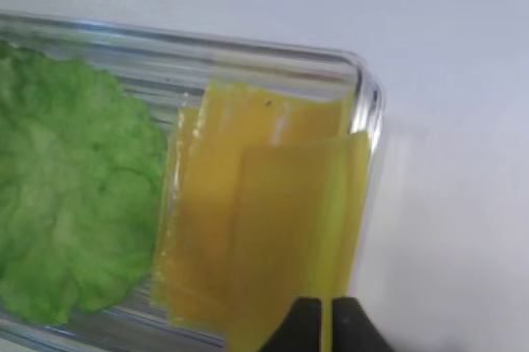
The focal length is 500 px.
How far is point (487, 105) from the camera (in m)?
0.20
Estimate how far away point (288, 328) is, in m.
0.10
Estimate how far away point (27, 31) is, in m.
0.22
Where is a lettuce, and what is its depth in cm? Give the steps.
Position in the image: (80, 147)
Edges: (79, 61), (79, 310)
Size in pixels = 310 - 61 = 249 px
Physical size ≈ 10.9 cm
Depth = focal length × physical size / size in pixels = 500 × 10.9 / 249 = 21.9 cm
